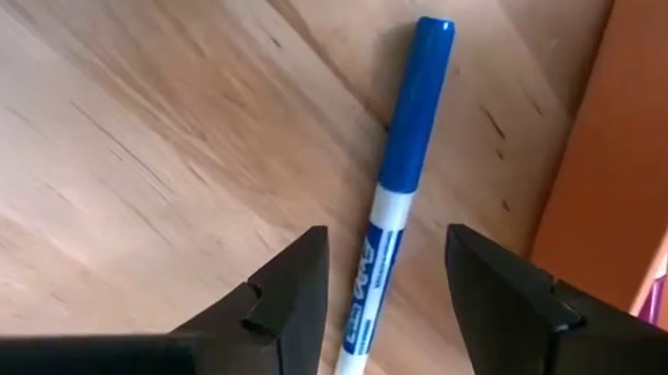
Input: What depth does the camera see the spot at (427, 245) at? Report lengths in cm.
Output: 14.5 centimetres.
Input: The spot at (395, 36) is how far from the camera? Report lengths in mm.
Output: 113 millimetres.
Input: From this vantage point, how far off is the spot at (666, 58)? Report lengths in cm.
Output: 9.7 centimetres.
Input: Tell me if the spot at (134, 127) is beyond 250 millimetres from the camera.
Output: No.
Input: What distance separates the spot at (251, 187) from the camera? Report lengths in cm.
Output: 12.4 centimetres.
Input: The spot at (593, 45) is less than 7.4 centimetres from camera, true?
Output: No.
